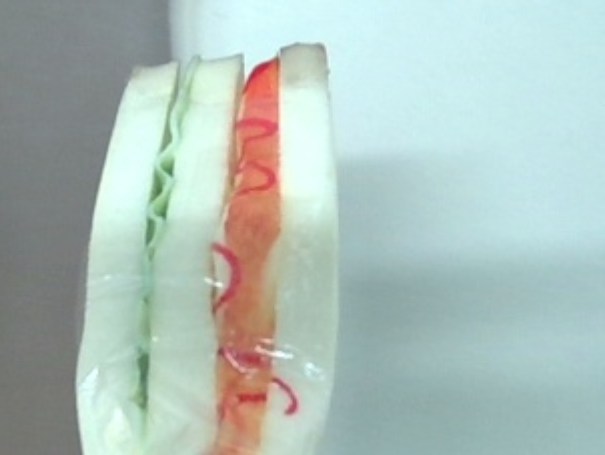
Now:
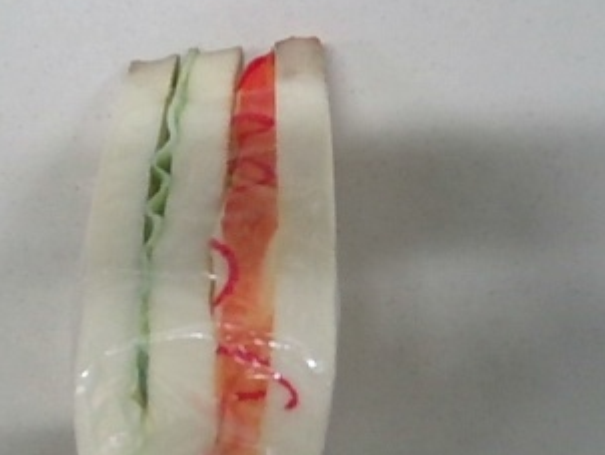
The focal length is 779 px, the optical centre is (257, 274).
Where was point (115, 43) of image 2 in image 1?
[399, 60]
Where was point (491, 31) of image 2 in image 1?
out of view
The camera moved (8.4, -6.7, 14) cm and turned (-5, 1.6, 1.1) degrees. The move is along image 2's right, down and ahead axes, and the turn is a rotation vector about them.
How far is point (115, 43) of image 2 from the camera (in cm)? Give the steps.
Match in image 1: (399, 60)
Lens distortion: small
Corrected for the turn = (399, 60) rotated by (5, -1.6, -1.1) degrees = (375, -16)
Parallax in x = 375 − 115 = 260 px
Pixels from centre = 375 − 257 = 118 px
Depth = (focal length × move right − pixels from centre × move ahead) / parallax = (779 × 8.4 − 118 × 14) / 260 = (6543.6 − 1652) / 260 = 4891.6 / 260 = 18.8 cm
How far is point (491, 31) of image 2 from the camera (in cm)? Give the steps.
Match in image 1: out of view, so can't triangulate
Estimated depth ≈ 18.4 cm
